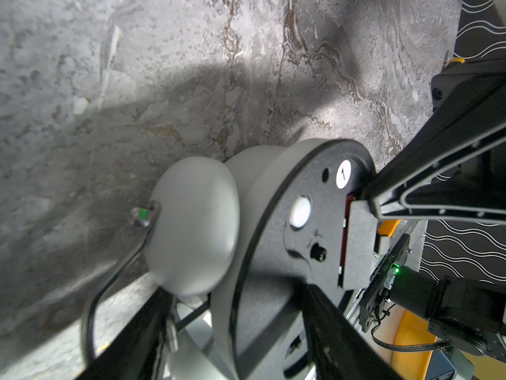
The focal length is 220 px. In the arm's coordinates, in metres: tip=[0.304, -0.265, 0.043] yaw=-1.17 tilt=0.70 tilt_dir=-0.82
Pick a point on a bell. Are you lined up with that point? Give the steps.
Bell: at (192, 225)
Where the gripper would land if lowered straight down: (239, 299)
Offset right in the picture ≈ -0.023 m
Offset up in the picture ≈ 0.042 m
Picture right, in the arm's axes = (cos(yaw), sin(yaw)) = (cos(-1.17), sin(-1.17)) = (0.390, -0.921)
Picture up, in the arm's axes = (-sin(yaw), cos(yaw)) = (0.921, 0.390)
Move = offset right × picture right + offset up × picture up = -0.023 × (0.390, -0.921) + 0.042 × (0.921, 0.390) = (0.030, 0.038) m
Target = tip + move = (0.304, -0.265) + (0.030, 0.038) = (0.334, -0.227) m
Distance to move = √(0.030² + 0.038²) = 0.048 m
Lined up (within 0.02 m)? 0.048 ≥ 0.02, so no
